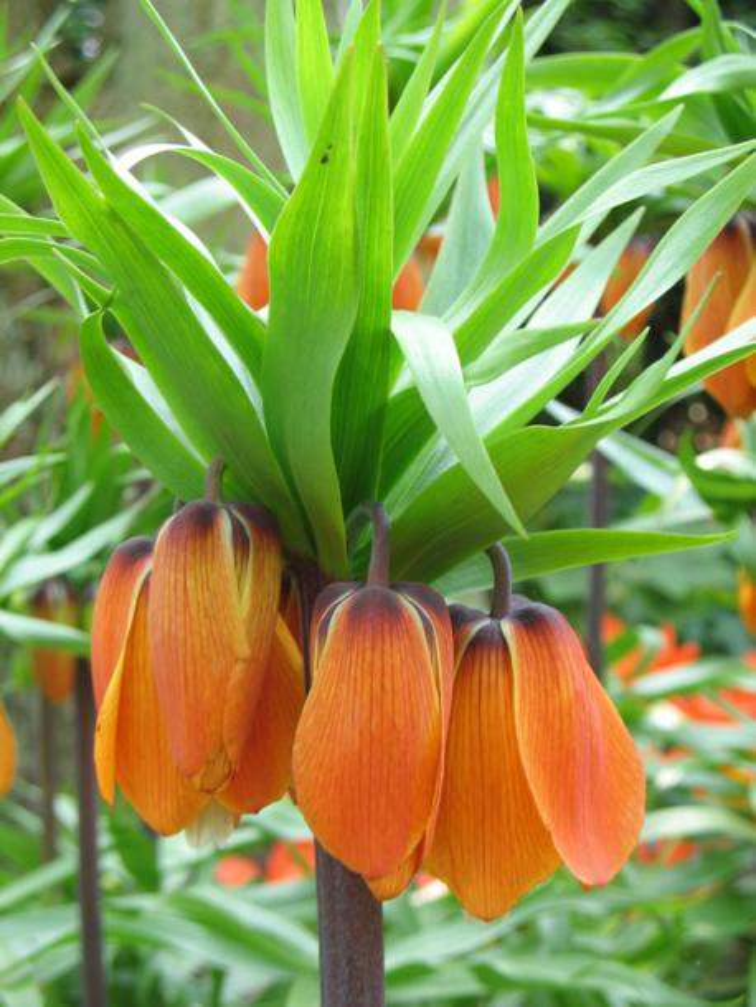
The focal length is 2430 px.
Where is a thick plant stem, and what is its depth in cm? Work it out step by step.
Position in the image: (340, 892)
Edges: (301, 572), (357, 1004)
Size in pixels = √((357 - 301)² + (1004 - 572)²) = 436 px
True size ≈ 9.0 cm
Distance = focal length × true size / size in pixels = 2430 × 9.0 / 436 = 50.2 cm
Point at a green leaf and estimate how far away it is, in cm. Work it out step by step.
Position in the image: (312, 319)
Edges: (322, 567), (347, 56)
Size in pixels = √((347 - 322)² + (567 - 56)²) = 512 px
True size ≈ 9.6 cm
Distance = focal length × true size / size in pixels = 2430 × 9.6 / 512 = 45.6 cm
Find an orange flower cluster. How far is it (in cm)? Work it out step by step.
Position in the image: (365, 722)
Edges: (98, 628), (642, 811)
Size in pixels = √((642 - 98)² + (811 - 628)²) = 574 px
True size ≈ 11.4 cm
Distance = focal length × true size / size in pixels = 2430 × 11.4 / 574 = 48.3 cm
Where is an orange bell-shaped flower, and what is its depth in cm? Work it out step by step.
Position in the image: (372, 717)
Edges: (365, 875), (382, 512)
Size in pixels = √((382 - 365)² + (875 - 512)²) = 363 px
True size ≈ 7.0 cm
Distance = focal length × true size / size in pixels = 2430 × 7.0 / 363 = 46.9 cm
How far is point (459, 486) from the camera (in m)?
0.479
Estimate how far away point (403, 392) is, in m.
0.490
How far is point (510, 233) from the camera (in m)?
0.488
